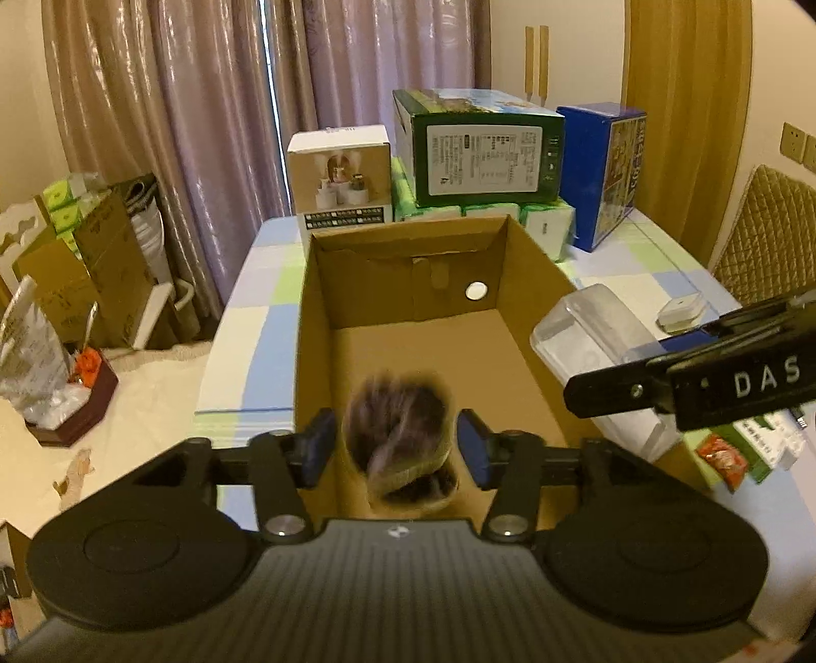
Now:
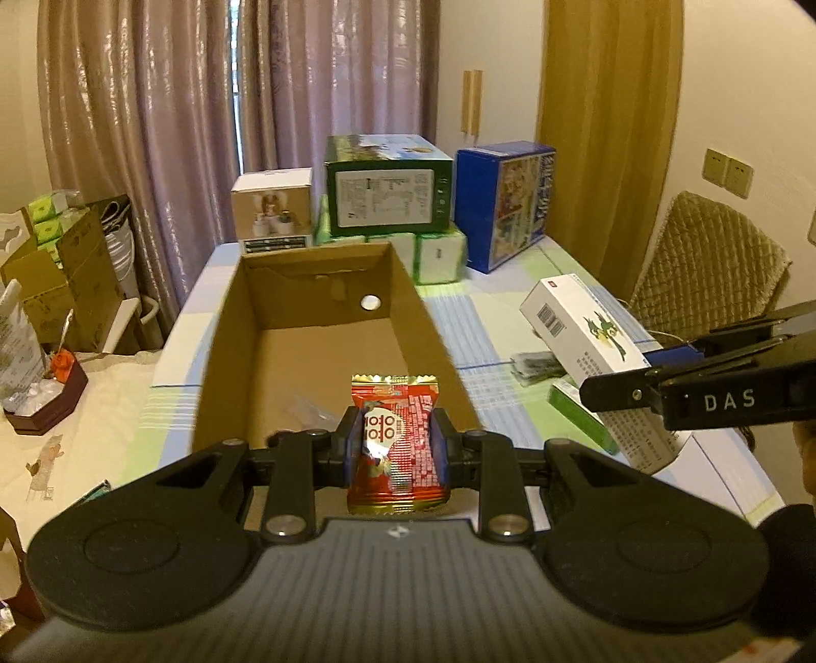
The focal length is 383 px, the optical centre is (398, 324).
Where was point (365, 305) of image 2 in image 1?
[470, 294]
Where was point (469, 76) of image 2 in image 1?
[533, 33]
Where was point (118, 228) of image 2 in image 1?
[145, 209]
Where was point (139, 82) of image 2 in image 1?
[159, 54]
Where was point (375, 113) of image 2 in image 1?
[423, 77]
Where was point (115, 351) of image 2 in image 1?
[148, 344]
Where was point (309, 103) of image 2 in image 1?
[351, 65]
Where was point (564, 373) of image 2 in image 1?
hidden
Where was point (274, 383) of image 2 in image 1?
hidden
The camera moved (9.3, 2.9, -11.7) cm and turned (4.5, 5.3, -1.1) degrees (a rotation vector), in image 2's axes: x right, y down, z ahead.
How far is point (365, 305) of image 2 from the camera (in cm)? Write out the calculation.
In image 1: (470, 294)
Lens distortion: small
With the camera's turn undone = (470, 294) rotated by (-4.5, -5.3, 1.1) degrees = (434, 325)
Parallax in x = 434 - 365 = 69 px
Pixels from centre = 434 - 398 = 36 px
Depth = (focal length * move right - pixels from centre * move ahead) / parallax = (383 * 9.3 - 36 * (-11.7)) / 69 = (3561.9 - (-421.2)) / 69 = 3983.1 / 69 = 57.7 cm
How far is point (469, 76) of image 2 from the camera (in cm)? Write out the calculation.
In image 1: (533, 33)
Lens distortion: too large to triangulate
Depth by eye: about 101.8 cm
